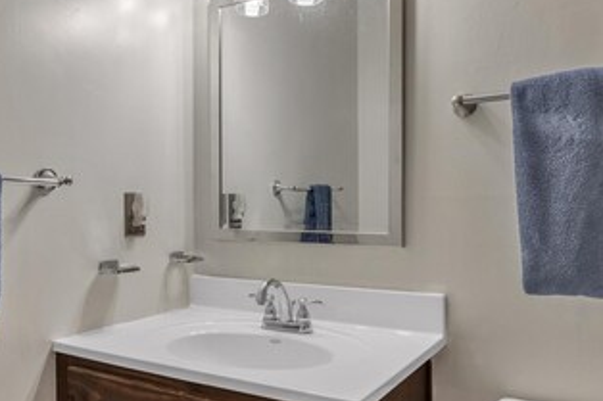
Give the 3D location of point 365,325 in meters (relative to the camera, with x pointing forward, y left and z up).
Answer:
(1.57, -0.16, -0.33)

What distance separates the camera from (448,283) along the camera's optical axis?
1.48 m

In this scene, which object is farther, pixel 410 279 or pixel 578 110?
pixel 410 279

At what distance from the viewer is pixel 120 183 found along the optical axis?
157 centimetres

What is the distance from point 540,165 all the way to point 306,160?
64 cm

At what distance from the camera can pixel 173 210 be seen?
1777 millimetres

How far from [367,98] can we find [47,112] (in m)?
0.83

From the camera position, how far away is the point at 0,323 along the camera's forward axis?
49.4 inches

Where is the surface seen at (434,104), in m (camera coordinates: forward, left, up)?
(1.50, -0.33, 0.24)

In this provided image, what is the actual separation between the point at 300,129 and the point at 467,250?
0.56 m

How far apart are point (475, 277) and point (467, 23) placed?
2.02ft

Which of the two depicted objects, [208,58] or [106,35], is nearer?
[106,35]

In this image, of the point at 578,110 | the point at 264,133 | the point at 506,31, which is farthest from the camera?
the point at 264,133

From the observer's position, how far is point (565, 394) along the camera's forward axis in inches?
53.5

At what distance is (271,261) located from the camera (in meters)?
1.73

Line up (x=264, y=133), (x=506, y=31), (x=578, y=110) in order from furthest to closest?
(x=264, y=133), (x=506, y=31), (x=578, y=110)

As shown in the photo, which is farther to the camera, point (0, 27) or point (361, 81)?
point (361, 81)

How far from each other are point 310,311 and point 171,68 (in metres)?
0.85

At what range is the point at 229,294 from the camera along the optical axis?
69.7 inches

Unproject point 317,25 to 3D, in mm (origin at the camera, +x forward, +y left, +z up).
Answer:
(1647, -39, 492)

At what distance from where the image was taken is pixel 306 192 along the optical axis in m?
1.68

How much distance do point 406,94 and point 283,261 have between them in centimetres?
58

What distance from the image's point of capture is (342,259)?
162 cm
